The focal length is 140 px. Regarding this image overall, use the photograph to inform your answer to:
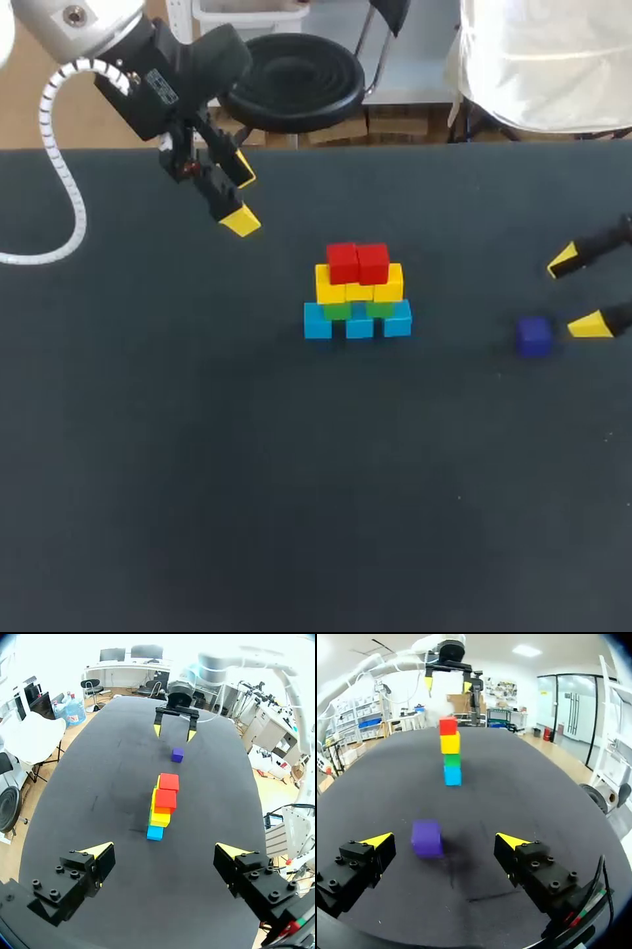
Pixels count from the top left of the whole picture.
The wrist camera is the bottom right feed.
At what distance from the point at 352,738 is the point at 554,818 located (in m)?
5.618

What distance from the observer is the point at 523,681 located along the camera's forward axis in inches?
135.09

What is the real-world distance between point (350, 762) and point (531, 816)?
3310mm

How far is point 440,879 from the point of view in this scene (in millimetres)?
120

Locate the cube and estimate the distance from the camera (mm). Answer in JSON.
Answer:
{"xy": [427, 837], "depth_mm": 129}

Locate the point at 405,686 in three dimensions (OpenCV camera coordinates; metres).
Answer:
(-1.986, -3.322, 2.991)

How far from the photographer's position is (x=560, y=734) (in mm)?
3477

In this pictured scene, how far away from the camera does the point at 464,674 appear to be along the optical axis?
28.8 centimetres

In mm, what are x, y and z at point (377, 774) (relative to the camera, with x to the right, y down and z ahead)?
(-234, -42, 278)

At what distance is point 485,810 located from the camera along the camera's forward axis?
21.0 centimetres

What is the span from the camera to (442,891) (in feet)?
0.357

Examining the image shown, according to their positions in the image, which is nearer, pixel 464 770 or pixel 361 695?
pixel 464 770

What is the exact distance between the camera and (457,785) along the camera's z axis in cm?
26.0

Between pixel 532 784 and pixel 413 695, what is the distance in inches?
177.21

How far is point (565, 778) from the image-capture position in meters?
0.316

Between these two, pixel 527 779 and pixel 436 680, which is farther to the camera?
pixel 436 680

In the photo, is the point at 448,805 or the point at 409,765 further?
the point at 409,765

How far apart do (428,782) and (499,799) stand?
0.455ft
